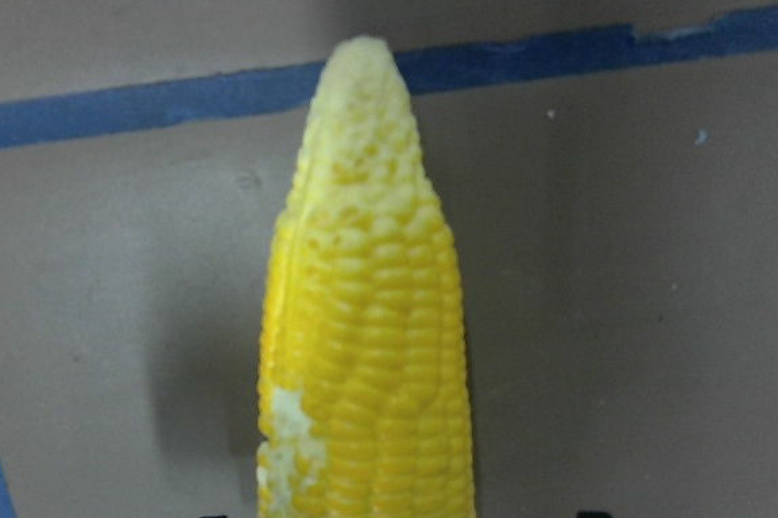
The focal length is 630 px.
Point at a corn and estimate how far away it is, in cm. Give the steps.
Pixel: (366, 456)
Edges: (261, 339), (463, 333)
Apparent span = sqrt((463 - 261)**2 + (339 - 333)**2) = 202 px
True span ~ 4.3 cm
Distance = focal length * true span / apparent span = 630 * 4.3 / 202 = 13.4 cm
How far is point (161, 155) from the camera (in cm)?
14.8
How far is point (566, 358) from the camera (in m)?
0.167
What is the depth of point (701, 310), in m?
0.166
